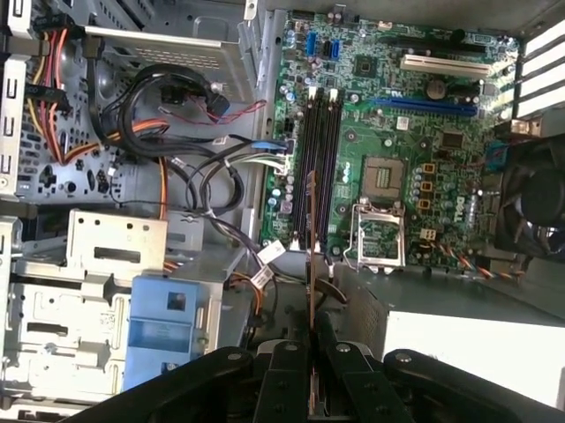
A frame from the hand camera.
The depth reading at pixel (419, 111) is 35.4 centimeters.
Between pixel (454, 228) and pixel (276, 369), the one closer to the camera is pixel (276, 369).
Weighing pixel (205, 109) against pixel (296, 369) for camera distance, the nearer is pixel (296, 369).
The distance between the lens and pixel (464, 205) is 36.0 centimeters.
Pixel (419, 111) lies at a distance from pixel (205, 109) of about 21.4 centimeters.
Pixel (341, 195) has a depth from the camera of 35.6 centimeters.
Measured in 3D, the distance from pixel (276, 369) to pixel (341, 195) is 27.6 centimeters.
